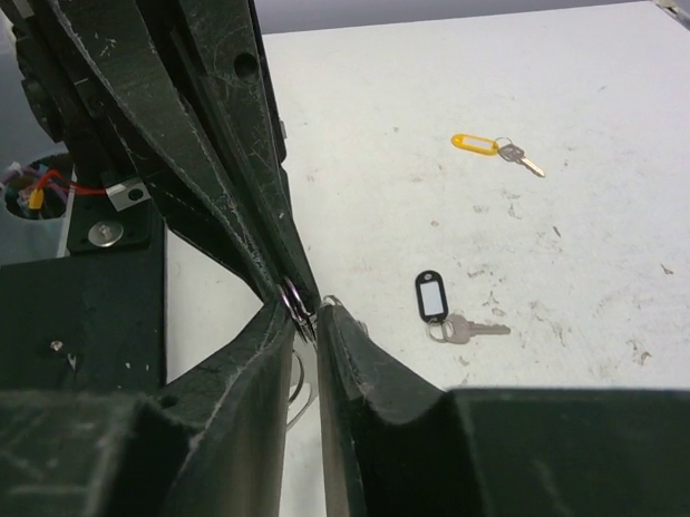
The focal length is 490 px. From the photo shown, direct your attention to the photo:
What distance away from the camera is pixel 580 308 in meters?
0.399

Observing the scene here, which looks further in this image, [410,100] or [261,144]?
[410,100]

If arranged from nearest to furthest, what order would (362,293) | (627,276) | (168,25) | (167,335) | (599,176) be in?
(168,25)
(167,335)
(362,293)
(627,276)
(599,176)

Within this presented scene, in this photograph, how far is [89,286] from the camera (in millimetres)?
381

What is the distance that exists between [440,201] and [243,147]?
0.337 meters

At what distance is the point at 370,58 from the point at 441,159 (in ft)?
0.663

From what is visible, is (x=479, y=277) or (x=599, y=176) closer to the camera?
(x=479, y=277)

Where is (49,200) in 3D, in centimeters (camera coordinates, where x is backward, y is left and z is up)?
(-42.7, 27.3, 5.4)

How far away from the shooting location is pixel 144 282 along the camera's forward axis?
0.387 metres

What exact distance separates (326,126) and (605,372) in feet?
1.147

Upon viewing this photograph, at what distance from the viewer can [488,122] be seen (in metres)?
0.544

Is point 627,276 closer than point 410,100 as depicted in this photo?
Yes

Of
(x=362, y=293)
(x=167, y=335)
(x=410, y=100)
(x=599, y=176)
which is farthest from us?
(x=410, y=100)

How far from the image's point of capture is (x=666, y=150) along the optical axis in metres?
0.528

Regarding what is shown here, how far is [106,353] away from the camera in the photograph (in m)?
0.348

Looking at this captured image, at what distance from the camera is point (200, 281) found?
394mm

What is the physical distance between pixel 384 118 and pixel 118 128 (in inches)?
16.63

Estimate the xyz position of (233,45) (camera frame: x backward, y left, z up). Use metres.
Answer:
(-0.147, 0.034, 0.066)

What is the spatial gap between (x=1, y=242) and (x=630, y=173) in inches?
23.68

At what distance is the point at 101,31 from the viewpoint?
131 millimetres

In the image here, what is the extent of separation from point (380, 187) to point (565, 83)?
301 millimetres

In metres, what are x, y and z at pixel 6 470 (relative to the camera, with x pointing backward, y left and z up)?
(-0.030, 0.022, -0.014)

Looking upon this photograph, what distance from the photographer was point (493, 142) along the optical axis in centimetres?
52.1
